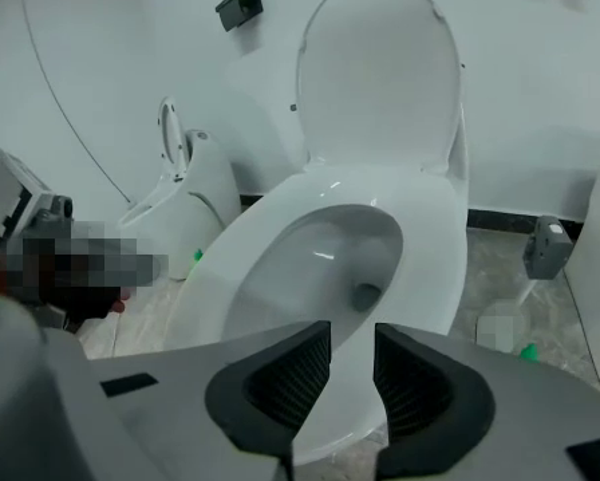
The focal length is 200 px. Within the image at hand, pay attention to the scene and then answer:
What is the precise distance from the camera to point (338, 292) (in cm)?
45.7

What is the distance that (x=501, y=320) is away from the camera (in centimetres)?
31.2

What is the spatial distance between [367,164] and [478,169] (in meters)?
0.484

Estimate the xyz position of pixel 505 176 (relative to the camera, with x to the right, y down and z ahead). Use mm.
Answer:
(684, -214, 441)

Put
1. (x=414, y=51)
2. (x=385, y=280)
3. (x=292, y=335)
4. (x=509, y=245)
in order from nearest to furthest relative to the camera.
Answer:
(x=292, y=335) < (x=414, y=51) < (x=385, y=280) < (x=509, y=245)

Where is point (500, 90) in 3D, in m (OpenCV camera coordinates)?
(0.552, -0.440, 0.307)

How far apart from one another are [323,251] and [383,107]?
315 mm

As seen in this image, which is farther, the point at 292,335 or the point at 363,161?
the point at 363,161

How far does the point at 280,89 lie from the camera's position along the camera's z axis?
757 millimetres

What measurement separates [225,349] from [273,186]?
46.79 inches

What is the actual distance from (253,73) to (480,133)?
96.7 centimetres

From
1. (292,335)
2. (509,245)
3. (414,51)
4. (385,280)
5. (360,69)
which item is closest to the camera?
(292,335)

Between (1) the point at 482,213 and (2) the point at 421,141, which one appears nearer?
(2) the point at 421,141

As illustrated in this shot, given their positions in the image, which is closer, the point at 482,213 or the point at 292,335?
the point at 292,335

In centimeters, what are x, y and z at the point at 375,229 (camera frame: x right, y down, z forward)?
(15.0, -2.1, 38.5)

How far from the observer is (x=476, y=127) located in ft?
1.388

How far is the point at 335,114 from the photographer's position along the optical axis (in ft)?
1.243

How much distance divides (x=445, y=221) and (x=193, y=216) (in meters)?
0.949

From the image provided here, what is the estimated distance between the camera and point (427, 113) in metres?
0.270

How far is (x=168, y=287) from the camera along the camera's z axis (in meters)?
1.037

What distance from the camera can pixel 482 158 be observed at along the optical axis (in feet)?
1.524

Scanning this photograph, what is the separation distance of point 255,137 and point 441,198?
3.367 feet

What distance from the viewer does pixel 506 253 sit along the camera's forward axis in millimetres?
486
